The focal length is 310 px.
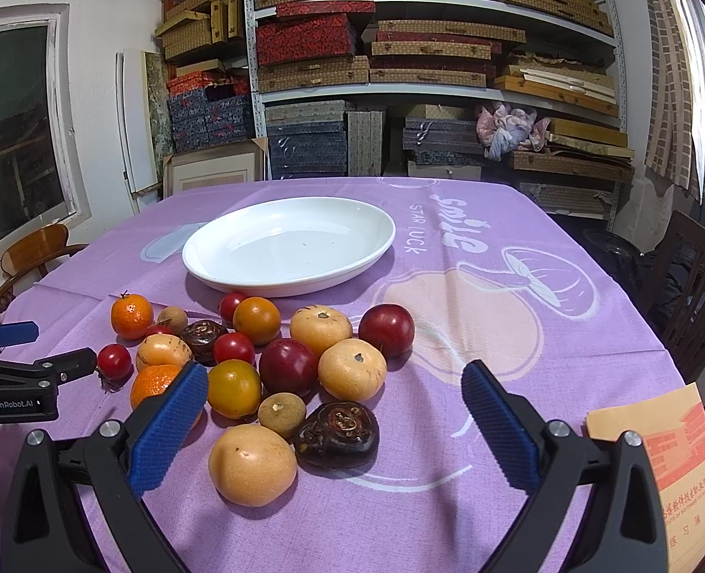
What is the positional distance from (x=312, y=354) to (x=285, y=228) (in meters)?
0.282

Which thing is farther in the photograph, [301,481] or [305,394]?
[305,394]

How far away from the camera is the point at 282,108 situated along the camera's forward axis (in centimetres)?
128.5

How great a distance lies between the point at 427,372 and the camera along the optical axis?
0.690 ft

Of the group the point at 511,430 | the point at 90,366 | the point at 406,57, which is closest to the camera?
the point at 511,430

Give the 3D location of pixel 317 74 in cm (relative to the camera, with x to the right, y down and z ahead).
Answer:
(-14.1, -94.8, 113.5)

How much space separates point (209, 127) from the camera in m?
1.397

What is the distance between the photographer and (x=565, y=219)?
1.206 m

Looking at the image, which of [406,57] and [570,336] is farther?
[406,57]

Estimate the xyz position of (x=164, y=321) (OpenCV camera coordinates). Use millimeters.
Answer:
(-164, 31, 233)

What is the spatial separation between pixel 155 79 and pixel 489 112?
1784mm

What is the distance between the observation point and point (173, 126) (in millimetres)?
1405

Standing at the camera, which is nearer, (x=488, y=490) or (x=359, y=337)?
(x=488, y=490)

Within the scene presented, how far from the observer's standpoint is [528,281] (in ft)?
1.005

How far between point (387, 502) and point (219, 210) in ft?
1.950

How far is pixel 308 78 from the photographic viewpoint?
115.1 centimetres

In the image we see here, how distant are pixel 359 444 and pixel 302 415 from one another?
38 millimetres

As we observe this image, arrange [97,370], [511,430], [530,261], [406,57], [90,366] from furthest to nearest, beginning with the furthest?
[406,57], [530,261], [97,370], [90,366], [511,430]

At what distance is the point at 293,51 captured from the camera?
1.025 m

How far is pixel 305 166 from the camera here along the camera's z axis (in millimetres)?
1416

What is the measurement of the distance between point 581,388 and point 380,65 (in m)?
1.411

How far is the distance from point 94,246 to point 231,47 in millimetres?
1488

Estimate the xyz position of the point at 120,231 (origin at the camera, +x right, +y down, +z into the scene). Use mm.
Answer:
(-522, -122, 543)
